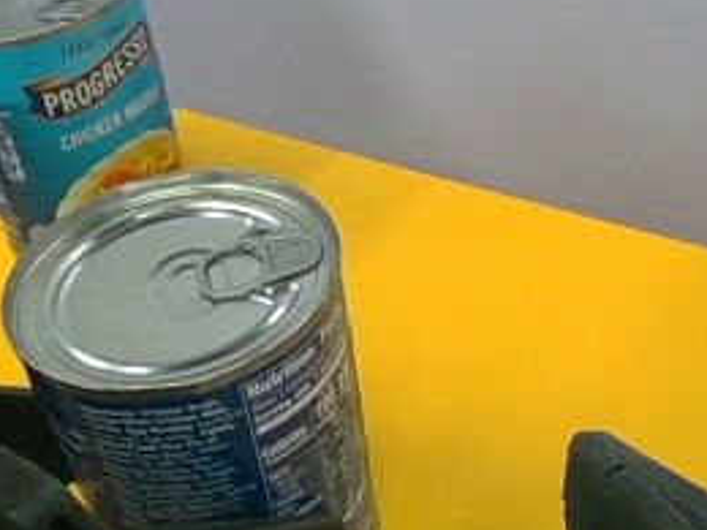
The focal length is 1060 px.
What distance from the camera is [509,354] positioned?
0.382m

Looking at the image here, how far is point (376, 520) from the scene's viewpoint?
1.034ft

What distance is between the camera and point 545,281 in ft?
1.346

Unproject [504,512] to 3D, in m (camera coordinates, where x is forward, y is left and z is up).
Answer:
(0.328, -0.047, -0.077)

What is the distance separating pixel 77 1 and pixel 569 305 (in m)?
0.218

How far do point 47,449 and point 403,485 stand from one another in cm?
11.3

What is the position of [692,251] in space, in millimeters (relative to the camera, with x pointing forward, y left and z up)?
(415, -130, 5)

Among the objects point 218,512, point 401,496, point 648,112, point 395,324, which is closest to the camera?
point 218,512

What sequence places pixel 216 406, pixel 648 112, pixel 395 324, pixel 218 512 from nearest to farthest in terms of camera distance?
pixel 216 406 → pixel 218 512 → pixel 395 324 → pixel 648 112

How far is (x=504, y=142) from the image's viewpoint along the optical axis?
0.653 meters

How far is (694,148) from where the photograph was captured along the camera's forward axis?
58.2 centimetres

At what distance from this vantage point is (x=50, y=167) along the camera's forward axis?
40.8cm

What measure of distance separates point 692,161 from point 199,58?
14.02 inches

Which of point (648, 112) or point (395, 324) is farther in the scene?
point (648, 112)

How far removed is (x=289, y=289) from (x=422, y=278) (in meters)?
0.168

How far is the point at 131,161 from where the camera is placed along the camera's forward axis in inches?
16.63

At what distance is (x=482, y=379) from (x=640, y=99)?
26.9cm

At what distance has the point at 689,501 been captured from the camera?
11.6 cm

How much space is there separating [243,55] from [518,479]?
1.552ft

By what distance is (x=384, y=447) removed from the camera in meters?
0.354

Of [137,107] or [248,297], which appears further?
[137,107]

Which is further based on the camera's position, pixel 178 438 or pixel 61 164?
pixel 61 164

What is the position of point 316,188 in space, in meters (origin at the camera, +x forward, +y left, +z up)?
(0.475, 0.017, 0.034)
